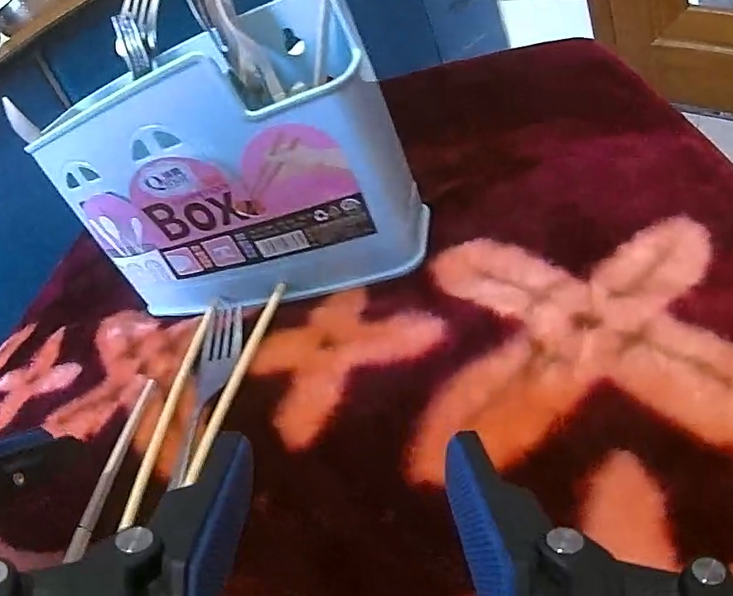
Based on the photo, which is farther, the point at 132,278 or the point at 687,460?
the point at 132,278

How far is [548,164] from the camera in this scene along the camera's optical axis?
0.286 metres

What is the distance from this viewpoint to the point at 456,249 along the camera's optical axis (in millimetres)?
258

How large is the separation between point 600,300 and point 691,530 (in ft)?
0.349

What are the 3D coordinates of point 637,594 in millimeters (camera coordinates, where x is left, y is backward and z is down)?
(-46, -66, 49)

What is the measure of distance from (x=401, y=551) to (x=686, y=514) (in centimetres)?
9.1

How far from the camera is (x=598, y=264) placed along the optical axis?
0.217m

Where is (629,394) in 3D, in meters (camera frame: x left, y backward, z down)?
(-0.092, -0.159, 0.033)

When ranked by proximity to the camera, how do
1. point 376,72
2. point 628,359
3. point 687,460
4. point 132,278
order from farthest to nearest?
point 376,72
point 132,278
point 628,359
point 687,460

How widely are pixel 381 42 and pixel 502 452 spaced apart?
109.1cm

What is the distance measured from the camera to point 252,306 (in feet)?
0.921

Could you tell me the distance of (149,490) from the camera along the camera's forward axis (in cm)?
19.9

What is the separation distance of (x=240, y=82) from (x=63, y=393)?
220 mm

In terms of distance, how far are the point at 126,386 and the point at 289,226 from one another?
5.20 inches

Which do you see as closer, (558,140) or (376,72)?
(558,140)

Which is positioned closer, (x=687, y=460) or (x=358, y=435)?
(x=687, y=460)

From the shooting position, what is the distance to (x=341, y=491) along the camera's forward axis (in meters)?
0.172

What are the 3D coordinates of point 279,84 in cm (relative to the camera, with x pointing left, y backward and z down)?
(4.2, -23.3, -10.5)

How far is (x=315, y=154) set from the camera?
0.713ft

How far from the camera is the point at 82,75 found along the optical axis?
0.608 m

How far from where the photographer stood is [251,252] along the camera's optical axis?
0.261 meters

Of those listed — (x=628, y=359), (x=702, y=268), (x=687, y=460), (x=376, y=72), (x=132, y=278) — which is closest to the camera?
(x=687, y=460)

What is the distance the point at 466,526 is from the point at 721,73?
1.534 metres
